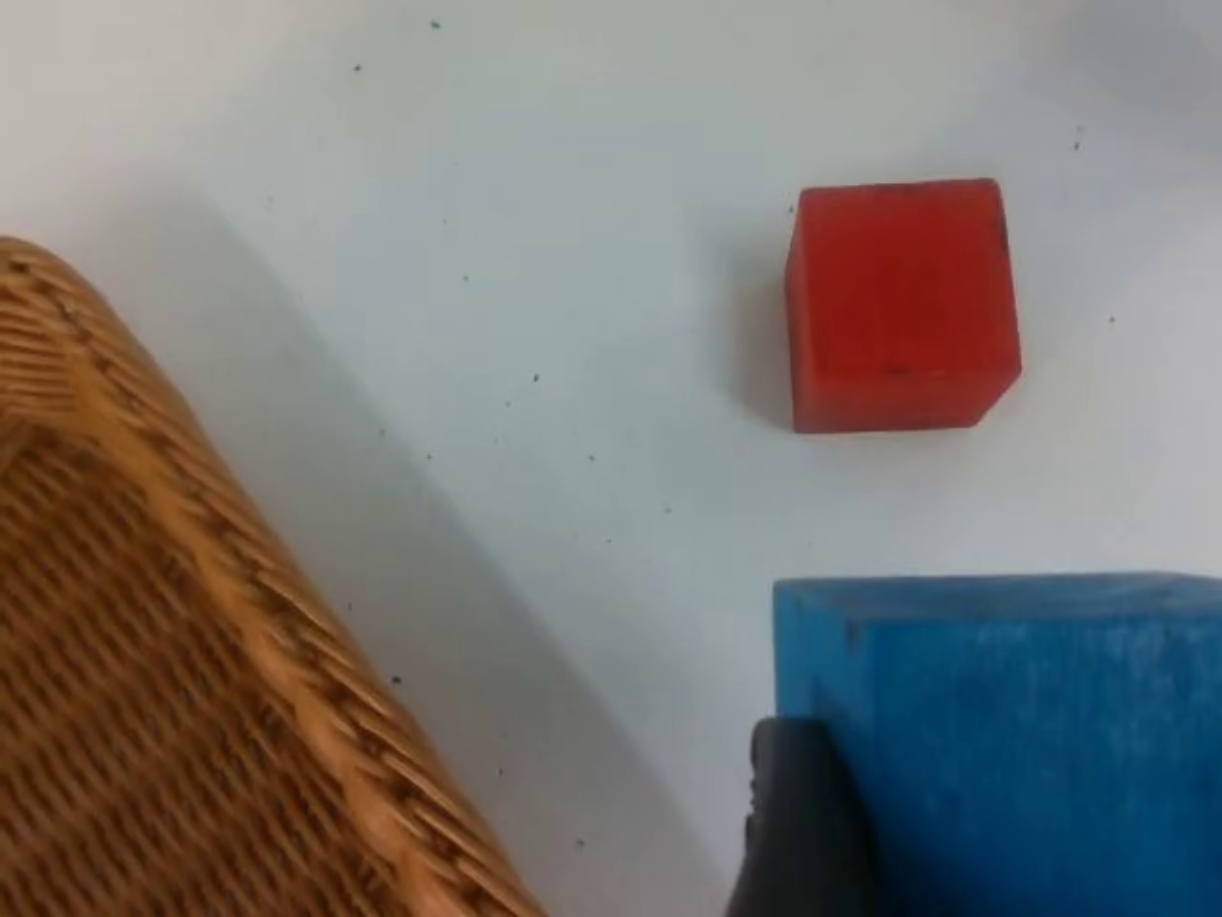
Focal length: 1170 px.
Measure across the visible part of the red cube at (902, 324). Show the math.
Real span ≈ 6.6 cm
Edge pixels: (895, 184), (909, 430)
Apparent span = √((909 − 895)² + (430 − 184)²) = 246 px
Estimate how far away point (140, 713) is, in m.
0.303
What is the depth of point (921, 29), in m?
0.347
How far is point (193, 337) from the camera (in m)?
0.339
